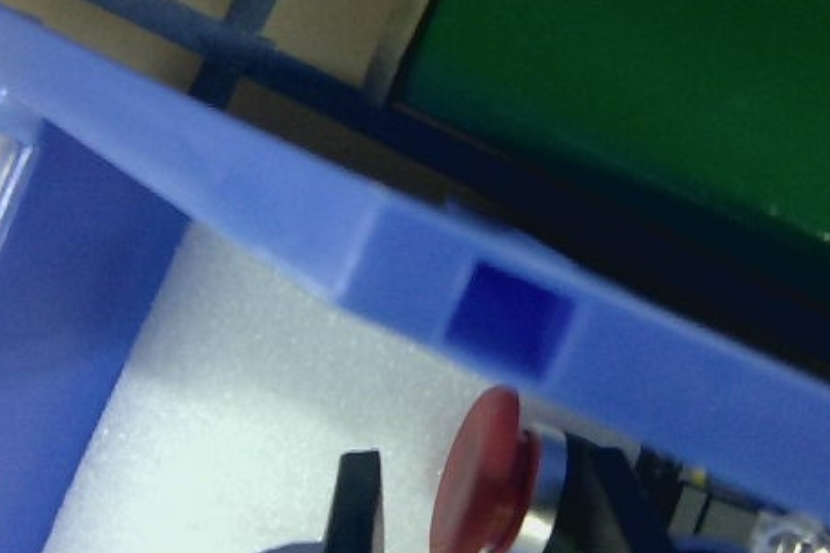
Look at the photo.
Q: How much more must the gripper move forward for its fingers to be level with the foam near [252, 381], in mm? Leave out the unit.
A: 31
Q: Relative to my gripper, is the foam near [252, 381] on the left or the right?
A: left
